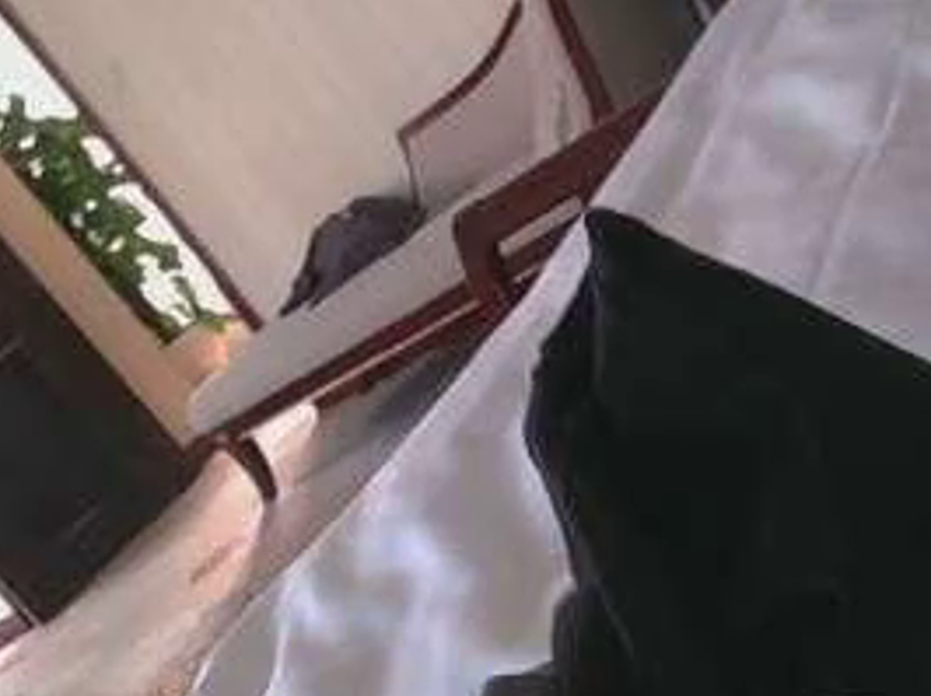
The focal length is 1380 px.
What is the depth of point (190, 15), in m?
4.17
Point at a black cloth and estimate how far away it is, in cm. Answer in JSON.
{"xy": [369, 225], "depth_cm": 394.5}
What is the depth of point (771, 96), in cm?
96.7
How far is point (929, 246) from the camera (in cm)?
53.9
